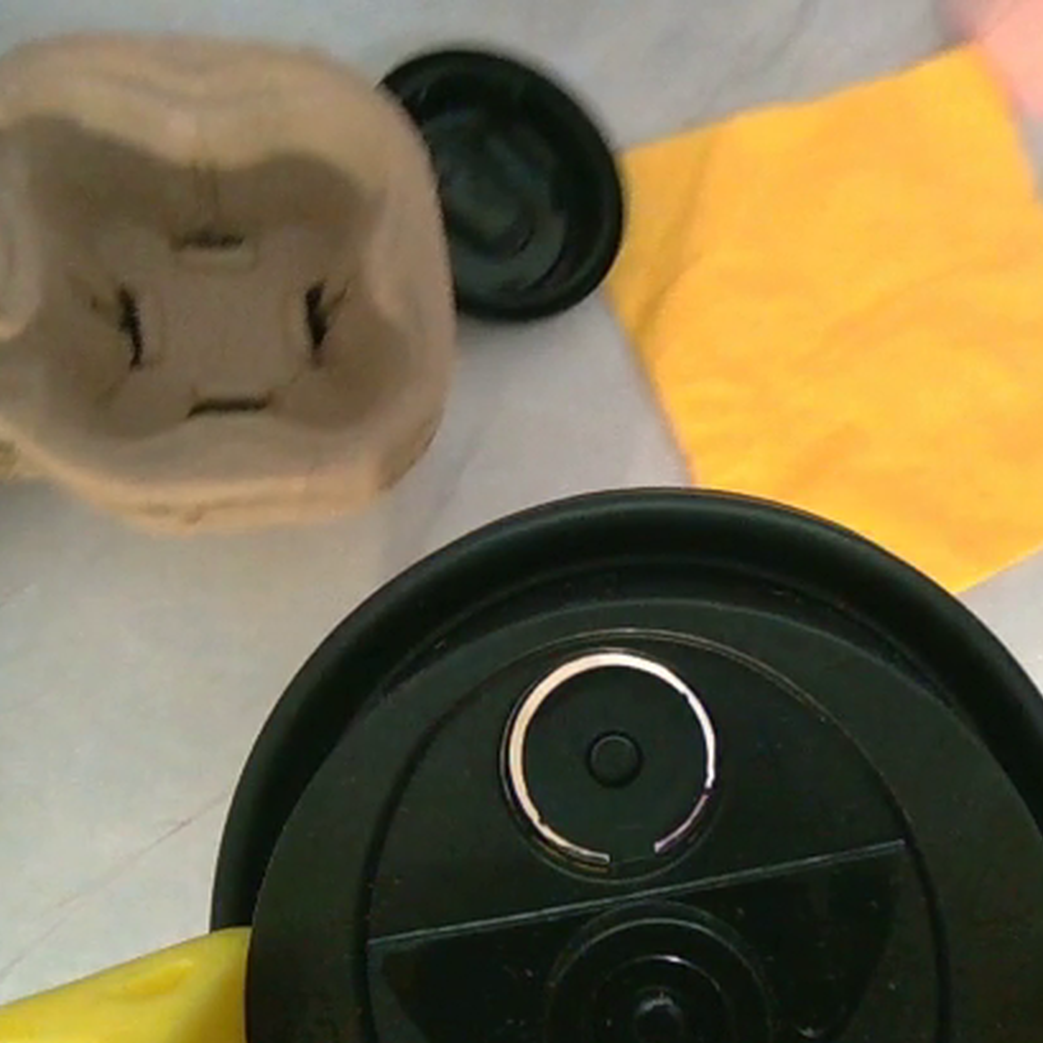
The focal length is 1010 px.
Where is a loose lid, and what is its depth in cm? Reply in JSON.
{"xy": [511, 179], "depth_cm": 33.8}
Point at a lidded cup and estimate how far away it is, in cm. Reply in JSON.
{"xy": [659, 870], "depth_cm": 8.3}
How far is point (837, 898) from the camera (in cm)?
8.2
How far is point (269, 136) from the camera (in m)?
0.241
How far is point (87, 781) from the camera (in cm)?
28.2
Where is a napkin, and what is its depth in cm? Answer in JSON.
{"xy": [875, 317], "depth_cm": 38.5}
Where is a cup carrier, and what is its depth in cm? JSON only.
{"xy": [164, 284], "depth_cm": 25.9}
